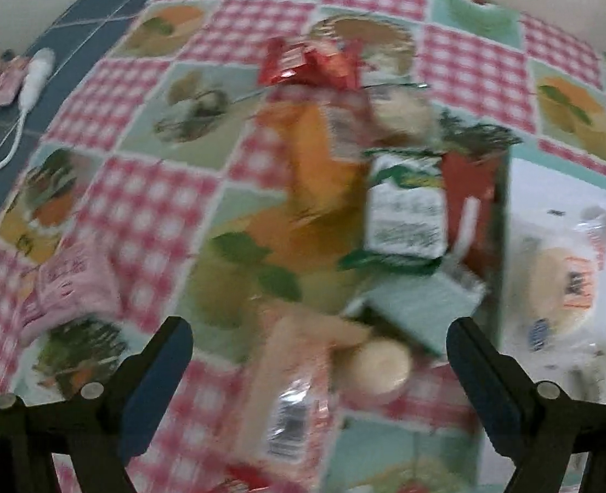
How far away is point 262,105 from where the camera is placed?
26.3 centimetres

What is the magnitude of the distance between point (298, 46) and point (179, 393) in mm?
257

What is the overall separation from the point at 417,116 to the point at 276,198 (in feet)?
0.39

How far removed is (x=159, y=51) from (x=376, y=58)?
237mm

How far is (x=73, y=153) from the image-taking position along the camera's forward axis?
265 millimetres

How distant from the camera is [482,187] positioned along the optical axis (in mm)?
196

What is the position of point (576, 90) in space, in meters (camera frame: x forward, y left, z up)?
(0.250, -0.300, 0.168)

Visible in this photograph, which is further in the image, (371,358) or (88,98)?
(88,98)

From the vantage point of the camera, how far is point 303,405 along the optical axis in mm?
153

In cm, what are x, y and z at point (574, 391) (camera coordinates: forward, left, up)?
(15.9, -18.3, -10.3)

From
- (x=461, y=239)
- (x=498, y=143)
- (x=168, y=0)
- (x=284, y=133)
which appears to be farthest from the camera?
(x=168, y=0)

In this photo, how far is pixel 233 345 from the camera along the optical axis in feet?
0.65

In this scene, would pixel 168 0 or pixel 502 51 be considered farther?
pixel 168 0

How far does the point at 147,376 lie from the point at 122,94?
0.32m

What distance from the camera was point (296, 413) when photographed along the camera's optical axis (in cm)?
15.1

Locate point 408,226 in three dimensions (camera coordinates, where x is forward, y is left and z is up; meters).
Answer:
(0.160, -0.052, 0.010)

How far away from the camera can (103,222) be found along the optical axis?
0.23 m

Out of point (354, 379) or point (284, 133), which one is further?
point (284, 133)

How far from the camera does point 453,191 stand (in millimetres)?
194

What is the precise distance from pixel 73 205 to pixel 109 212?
0.05m

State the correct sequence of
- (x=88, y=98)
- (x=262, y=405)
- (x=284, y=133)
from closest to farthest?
(x=262, y=405) → (x=284, y=133) → (x=88, y=98)

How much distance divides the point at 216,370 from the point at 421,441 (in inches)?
5.12

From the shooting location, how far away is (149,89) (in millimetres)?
284
